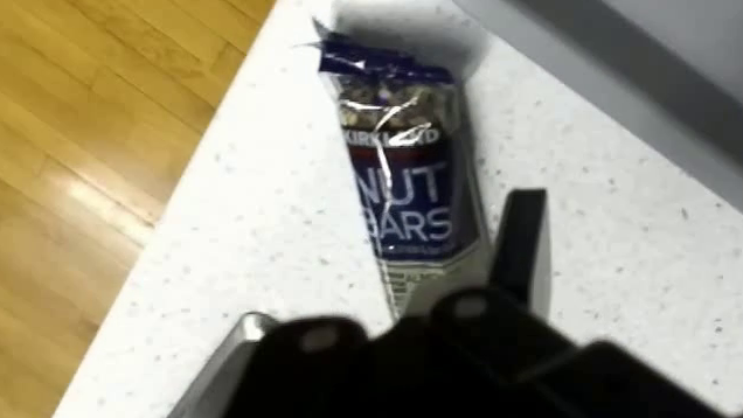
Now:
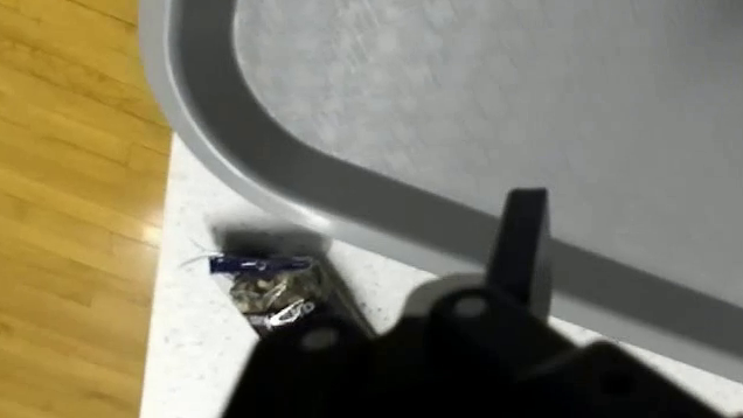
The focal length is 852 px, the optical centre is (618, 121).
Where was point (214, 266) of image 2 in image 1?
[325, 64]
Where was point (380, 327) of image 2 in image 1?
[490, 197]
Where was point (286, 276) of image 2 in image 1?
[420, 89]
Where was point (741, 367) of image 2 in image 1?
out of view
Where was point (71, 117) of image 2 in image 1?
[48, 23]
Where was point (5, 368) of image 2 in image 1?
out of view
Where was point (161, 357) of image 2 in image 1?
[201, 181]
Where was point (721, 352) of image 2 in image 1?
out of view
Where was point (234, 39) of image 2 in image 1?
out of view
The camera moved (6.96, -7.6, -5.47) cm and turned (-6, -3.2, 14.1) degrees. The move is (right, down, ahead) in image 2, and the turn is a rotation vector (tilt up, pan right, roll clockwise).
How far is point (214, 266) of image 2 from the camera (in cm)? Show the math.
Match in image 1: (325, 64)
Lens distortion: small
Without the rotation = (325, 64) rotated by (6, 3.2, -14.1) degrees = (359, 43)
Parallax in y = 43 − 266 = -223 px
Pixels from centre = 43 − 121 = -78 px
Depth = (focal length × move down − pixels from centre × move ahead) / parallax = (852 × (-7.6) − (-78) × (-5.47)) / (-223) = (-6475.2 − 426.66) / (-223) = -6901.86 / (-223) = 31.0 cm
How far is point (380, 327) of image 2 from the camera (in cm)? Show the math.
Match in image 1: (490, 197)
Lens distortion: small
Without the rotation = (490, 197) rotated by (6, 3.2, -14.1) degrees = (550, 131)
Parallax in y = 131 − 327 = -196 px
Pixels from centre = 131 − 121 = 10 px
Depth = (focal length × move down − pixels from centre × move ahead) / parallax = (852 × (-7.6) − 10 × (-5.47)) / (-196) = (-6475.2 − (-54.7)) / (-196) = -6420.5 / (-196) = 32.8 cm
